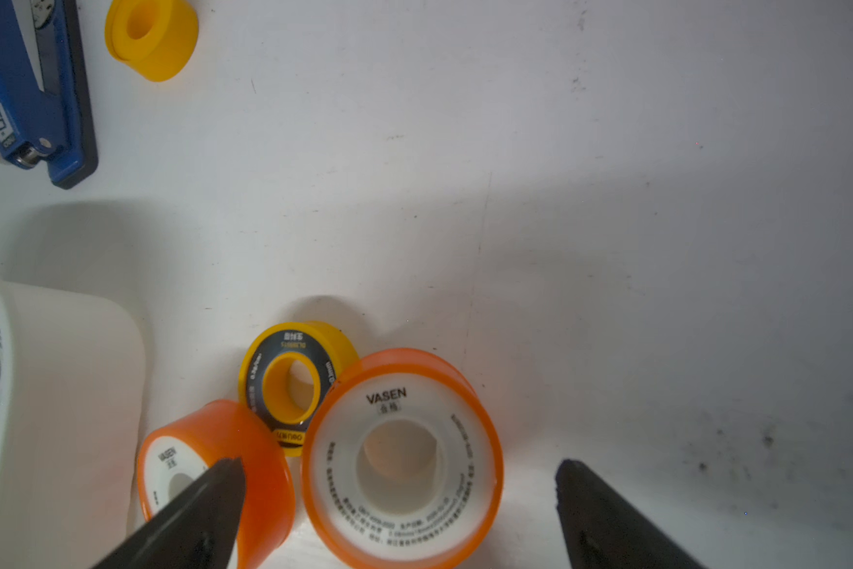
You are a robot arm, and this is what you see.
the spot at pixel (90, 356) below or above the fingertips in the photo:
above
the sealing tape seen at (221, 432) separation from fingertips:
8.2 centimetres
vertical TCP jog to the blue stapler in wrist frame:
up: 8.4 centimetres
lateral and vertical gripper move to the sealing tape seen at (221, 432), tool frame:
left: 7.1 centimetres, down: 2.1 centimetres
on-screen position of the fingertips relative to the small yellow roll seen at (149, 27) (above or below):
below
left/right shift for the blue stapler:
left: 22.3 centimetres
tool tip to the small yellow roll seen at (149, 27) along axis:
19.1 centimetres
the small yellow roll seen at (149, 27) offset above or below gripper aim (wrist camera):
up: 13.4 centimetres
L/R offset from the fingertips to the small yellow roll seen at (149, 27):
left: 15.5 centimetres
